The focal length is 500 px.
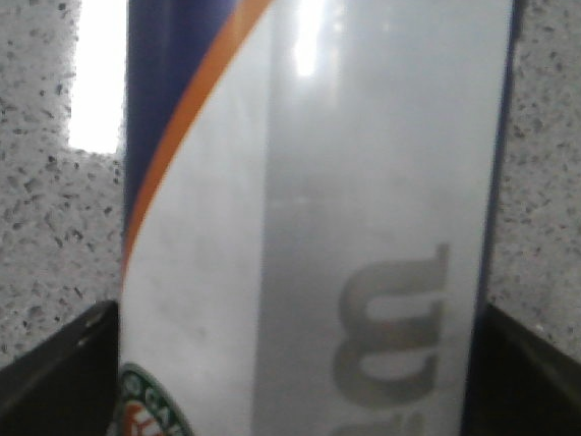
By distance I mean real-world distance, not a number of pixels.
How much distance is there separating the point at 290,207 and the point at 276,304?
16 mm

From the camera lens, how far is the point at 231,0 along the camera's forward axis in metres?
0.07

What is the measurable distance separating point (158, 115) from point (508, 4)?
0.05 metres

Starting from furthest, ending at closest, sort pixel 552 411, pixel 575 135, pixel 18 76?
pixel 575 135
pixel 18 76
pixel 552 411

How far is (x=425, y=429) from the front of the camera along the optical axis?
84 millimetres

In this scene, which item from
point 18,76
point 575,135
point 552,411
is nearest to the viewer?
point 552,411

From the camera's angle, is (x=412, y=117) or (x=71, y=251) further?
(x=71, y=251)

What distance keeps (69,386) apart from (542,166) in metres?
0.14

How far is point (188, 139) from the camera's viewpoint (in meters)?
0.07

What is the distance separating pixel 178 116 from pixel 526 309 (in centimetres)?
13.4

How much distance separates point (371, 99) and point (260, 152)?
0.058 ft

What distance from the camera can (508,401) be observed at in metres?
0.08

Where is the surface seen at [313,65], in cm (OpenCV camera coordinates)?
(0.3, -2.1, 6.9)

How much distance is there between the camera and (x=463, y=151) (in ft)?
0.25

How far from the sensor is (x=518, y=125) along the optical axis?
0.15m

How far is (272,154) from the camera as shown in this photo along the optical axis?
7.3 centimetres

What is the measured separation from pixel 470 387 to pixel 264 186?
0.169 ft

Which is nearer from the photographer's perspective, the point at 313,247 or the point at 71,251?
the point at 313,247

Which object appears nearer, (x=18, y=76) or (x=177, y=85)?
(x=177, y=85)

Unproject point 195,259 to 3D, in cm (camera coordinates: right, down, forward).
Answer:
(-1.5, 0.6, 7.8)

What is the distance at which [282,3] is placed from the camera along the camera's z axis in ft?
0.22

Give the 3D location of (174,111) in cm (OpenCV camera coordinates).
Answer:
(-1.7, -1.6, 7.3)

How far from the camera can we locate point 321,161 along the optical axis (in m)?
0.07
